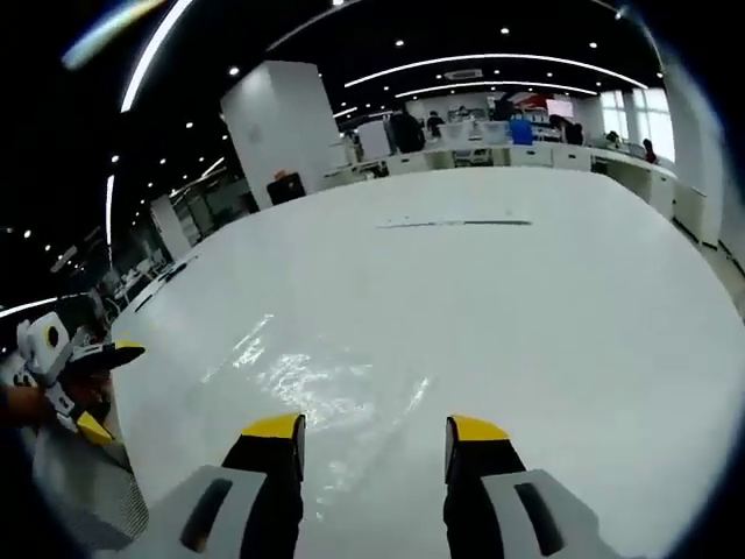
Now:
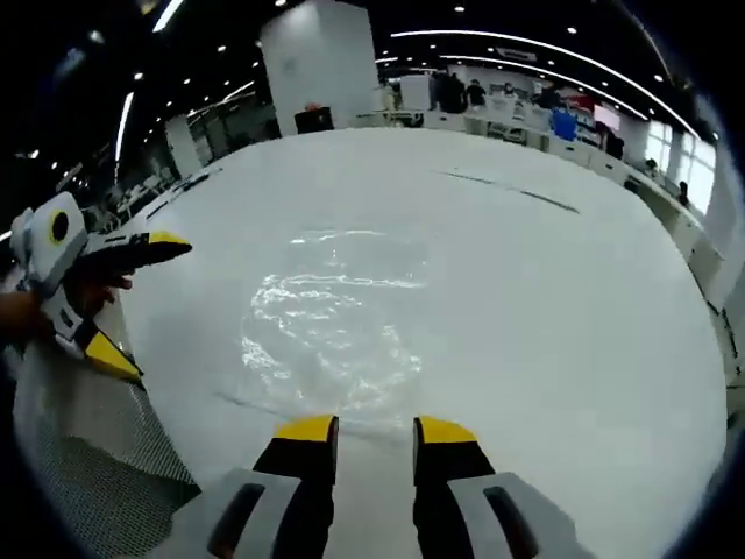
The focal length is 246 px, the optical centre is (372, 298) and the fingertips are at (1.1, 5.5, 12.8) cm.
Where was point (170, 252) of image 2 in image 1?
[132, 354]
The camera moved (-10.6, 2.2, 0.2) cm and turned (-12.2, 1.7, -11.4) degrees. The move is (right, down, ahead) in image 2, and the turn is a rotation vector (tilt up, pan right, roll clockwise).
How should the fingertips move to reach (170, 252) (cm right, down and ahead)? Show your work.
In image 1: (132, 354)
Lens distortion: too large to triangulate
Estimated depth ≈ 19.1 cm
Right of the camera ≈ -21.3 cm
Down from the camera ≈ -4.9 cm
Offset = (right, down, depth) - fingertips = (-21.3, -4.9, 19.1) - (1.1, 5.5, 12.8) = (-22.4, -10.4, 6.3) cm
Is that point where the fingertips would close? no
